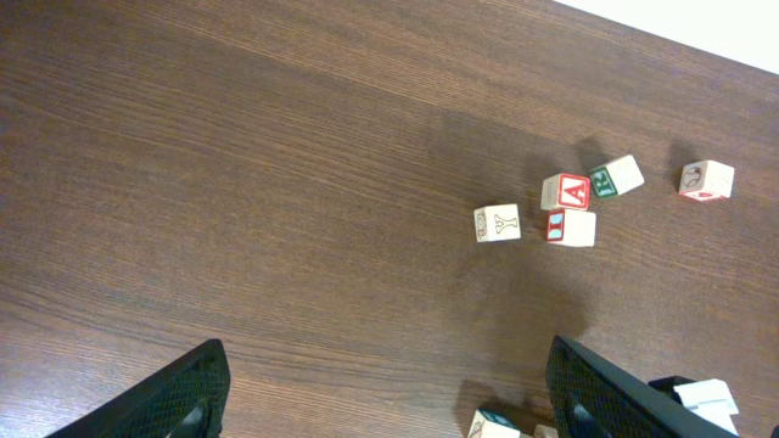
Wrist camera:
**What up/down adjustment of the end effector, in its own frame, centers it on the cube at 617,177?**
The up/down offset of the cube at 617,177 from the tool axis, in the tool frame, is 5.3 centimeters down.

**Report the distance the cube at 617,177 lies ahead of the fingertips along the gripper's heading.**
Counting only the direction the gripper points, the cube at 617,177 is ahead of the jaw tips by 27.7 centimeters.

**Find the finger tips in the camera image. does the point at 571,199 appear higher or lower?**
In the camera image, the point at 571,199 appears higher than the finger tips.

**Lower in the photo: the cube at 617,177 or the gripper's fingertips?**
In the photo, the gripper's fingertips appear lower than the cube at 617,177.

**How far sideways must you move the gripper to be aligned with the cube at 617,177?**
The lateral offset of the cube at 617,177 from the gripper fingertips is 21.2 centimeters right.

